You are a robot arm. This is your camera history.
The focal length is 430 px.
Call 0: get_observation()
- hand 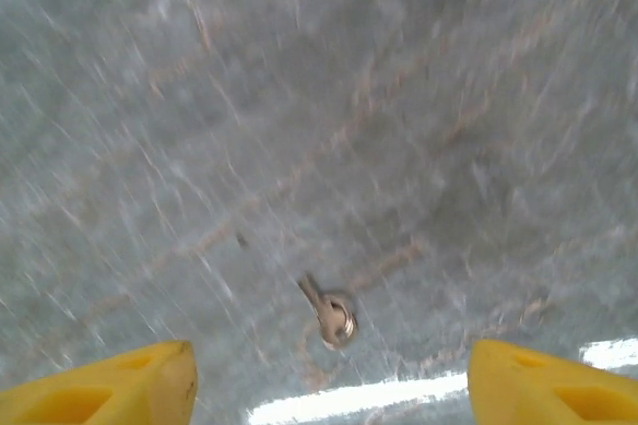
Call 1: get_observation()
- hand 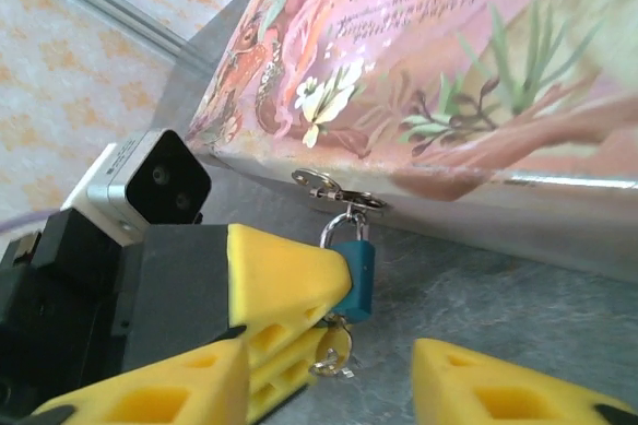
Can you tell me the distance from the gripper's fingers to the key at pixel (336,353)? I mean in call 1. 5.6 cm.
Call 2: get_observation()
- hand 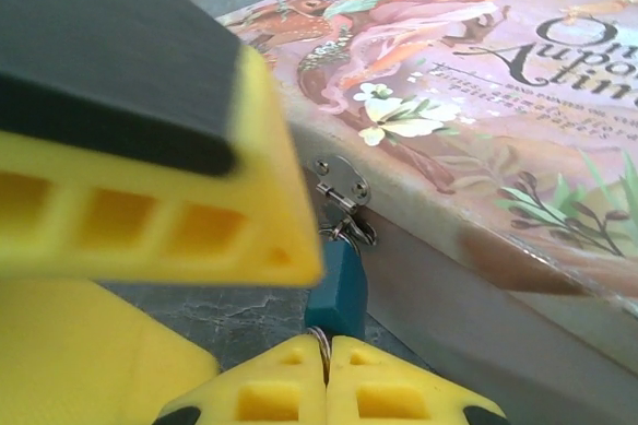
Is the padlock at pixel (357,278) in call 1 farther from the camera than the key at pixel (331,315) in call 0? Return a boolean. False
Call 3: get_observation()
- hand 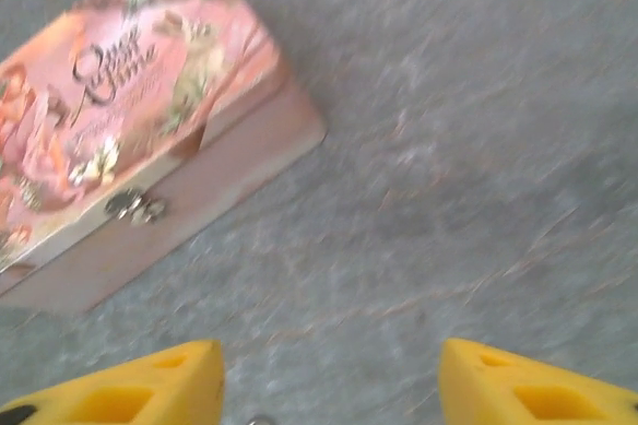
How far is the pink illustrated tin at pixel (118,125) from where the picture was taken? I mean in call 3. 25.3 cm.
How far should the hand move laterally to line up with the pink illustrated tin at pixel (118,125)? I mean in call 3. Left by 12.7 cm.
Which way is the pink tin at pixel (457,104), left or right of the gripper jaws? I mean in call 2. Right.
